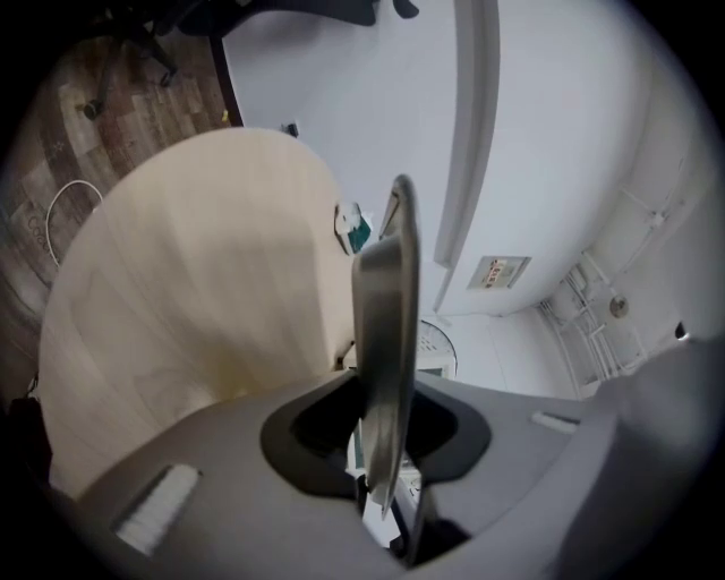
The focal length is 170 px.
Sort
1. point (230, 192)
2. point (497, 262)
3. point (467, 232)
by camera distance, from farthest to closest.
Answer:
point (497, 262) → point (467, 232) → point (230, 192)

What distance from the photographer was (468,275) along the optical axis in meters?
1.340

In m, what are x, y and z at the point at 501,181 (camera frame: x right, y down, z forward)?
(0.782, -0.623, 0.732)

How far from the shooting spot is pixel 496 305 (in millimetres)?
1662

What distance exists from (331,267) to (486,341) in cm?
196.9

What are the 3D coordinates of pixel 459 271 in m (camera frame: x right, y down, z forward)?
(0.776, -0.154, 1.306)

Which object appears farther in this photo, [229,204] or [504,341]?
[504,341]

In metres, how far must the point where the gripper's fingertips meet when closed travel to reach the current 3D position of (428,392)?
0.050

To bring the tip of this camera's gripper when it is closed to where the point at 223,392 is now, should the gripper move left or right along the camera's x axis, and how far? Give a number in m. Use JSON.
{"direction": "left", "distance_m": 0.113}

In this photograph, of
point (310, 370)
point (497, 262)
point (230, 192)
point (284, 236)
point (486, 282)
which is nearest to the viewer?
point (230, 192)

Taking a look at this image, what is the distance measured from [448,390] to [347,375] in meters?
0.055

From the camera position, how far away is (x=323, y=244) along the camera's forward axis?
33.1cm

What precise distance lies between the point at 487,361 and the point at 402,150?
199.1 centimetres

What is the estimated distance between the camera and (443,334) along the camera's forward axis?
47.70 inches

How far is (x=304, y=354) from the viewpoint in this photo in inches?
9.12

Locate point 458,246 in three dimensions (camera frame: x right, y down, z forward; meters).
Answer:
(0.710, -0.333, 1.196)

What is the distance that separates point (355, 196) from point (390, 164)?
11.73 inches

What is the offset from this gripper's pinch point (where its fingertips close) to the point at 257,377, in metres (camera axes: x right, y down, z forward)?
(-0.108, 0.029, 0.025)

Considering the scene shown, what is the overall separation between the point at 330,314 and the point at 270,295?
0.202m

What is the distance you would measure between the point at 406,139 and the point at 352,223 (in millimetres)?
791

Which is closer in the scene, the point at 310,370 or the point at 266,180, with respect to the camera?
the point at 266,180

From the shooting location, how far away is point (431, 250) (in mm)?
1346

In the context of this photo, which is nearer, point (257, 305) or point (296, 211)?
point (257, 305)

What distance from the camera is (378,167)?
2.895ft

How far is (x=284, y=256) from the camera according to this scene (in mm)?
196

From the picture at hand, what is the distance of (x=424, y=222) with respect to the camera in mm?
1153

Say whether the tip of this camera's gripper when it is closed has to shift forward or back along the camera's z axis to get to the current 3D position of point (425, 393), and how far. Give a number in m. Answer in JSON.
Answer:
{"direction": "back", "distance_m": 0.045}
